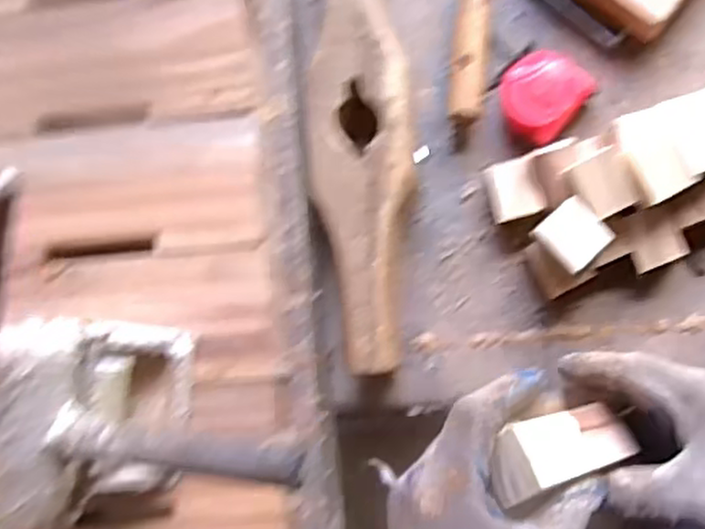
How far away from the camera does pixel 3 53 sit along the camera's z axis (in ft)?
2.020

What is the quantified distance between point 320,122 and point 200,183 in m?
0.107

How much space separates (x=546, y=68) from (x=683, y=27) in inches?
4.83

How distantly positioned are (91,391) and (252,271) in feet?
0.478

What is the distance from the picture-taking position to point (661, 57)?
0.581 metres

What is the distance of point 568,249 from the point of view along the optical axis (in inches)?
20.87

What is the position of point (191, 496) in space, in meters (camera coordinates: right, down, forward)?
(-0.116, 0.170, 0.542)

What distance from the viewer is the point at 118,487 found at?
50.9 cm

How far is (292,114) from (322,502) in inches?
12.26

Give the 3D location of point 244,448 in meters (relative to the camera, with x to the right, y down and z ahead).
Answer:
(-0.057, 0.099, 0.393)

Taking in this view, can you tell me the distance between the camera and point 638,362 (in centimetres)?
38.9

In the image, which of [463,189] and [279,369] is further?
[463,189]

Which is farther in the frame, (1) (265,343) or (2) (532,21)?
(2) (532,21)

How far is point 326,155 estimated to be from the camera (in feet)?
1.954

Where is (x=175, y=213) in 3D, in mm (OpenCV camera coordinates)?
(-130, -37, 571)

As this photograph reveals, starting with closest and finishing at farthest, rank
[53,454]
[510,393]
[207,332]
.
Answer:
1. [510,393]
2. [53,454]
3. [207,332]

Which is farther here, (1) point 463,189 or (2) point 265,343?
(1) point 463,189

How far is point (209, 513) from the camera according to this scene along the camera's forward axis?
0.542m

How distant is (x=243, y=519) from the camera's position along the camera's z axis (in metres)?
0.542

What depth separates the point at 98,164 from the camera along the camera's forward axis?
0.584 meters

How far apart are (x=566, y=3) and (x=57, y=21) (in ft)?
1.316

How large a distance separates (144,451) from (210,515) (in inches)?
6.36

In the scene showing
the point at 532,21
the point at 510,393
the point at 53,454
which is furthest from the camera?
the point at 532,21
